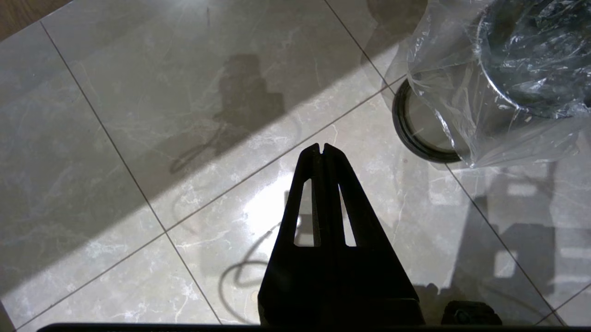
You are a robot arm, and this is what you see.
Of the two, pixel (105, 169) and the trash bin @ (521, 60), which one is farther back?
Looks like pixel (105, 169).
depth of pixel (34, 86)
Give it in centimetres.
Approximately 73.8 centimetres.
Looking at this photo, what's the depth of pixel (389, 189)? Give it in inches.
It's about 27.8 inches away.
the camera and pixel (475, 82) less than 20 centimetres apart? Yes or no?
No.
